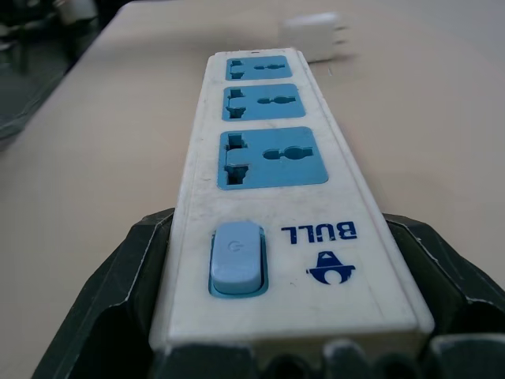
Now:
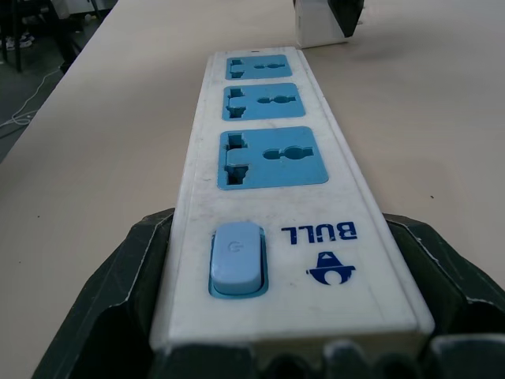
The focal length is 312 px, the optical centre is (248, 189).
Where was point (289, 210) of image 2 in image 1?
moved
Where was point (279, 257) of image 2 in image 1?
moved
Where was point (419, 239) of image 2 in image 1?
on the gripper
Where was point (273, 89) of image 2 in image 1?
moved
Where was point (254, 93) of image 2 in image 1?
moved
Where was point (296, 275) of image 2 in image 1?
moved
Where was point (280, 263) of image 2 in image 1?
moved
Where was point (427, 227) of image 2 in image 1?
on the gripper
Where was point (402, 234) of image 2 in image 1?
on the gripper
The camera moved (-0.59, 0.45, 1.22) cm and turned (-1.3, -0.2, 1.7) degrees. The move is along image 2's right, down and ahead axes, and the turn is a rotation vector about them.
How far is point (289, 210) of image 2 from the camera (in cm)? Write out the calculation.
Match in image 1: it moved, so can't triangulate
Estimated depth: about 7.9 cm
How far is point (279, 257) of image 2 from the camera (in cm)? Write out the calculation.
Match in image 1: it moved, so can't triangulate
Estimated depth: about 6.9 cm
